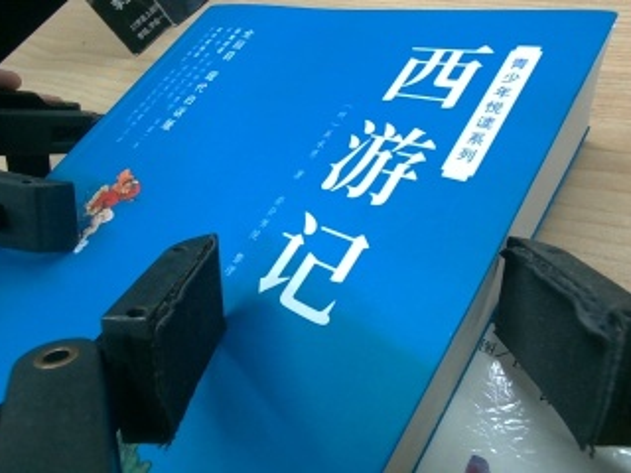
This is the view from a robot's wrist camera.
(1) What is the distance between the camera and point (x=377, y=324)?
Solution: 8.8 centimetres
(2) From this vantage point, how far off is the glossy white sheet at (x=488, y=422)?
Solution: 9.9 centimetres
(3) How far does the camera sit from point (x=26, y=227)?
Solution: 13.5 centimetres
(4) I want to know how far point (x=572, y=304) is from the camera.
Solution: 6.7 centimetres
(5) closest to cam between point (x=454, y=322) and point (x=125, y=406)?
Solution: point (x=125, y=406)
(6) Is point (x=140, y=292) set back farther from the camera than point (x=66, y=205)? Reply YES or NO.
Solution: NO
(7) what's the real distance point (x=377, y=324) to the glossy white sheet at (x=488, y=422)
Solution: 3.9 centimetres
